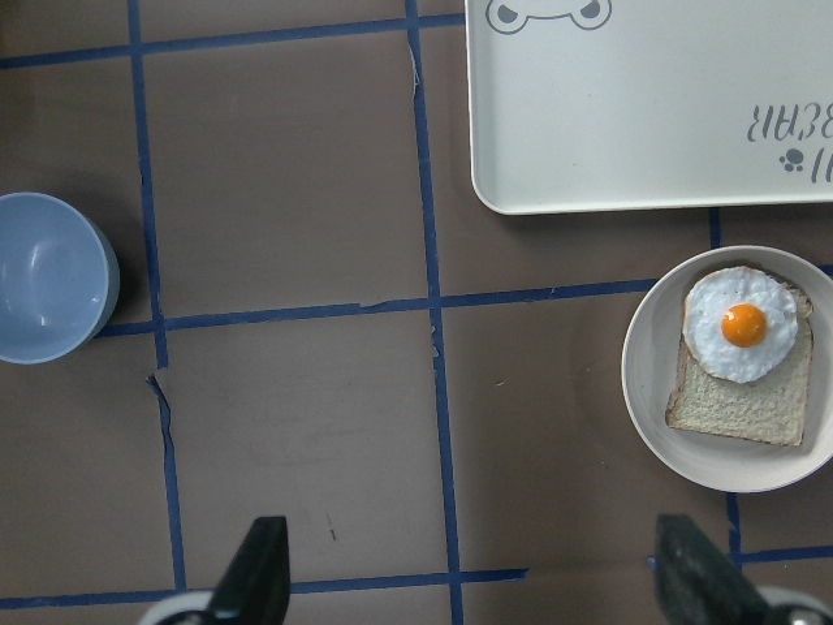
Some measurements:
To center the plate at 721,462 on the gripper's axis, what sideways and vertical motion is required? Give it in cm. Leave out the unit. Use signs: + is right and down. 23.6, 10.4
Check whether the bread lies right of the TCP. Yes
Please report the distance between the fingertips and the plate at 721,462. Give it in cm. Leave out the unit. 42.2
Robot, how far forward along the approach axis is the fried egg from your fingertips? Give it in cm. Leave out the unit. 32.1
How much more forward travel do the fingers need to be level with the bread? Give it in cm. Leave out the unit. 32.9
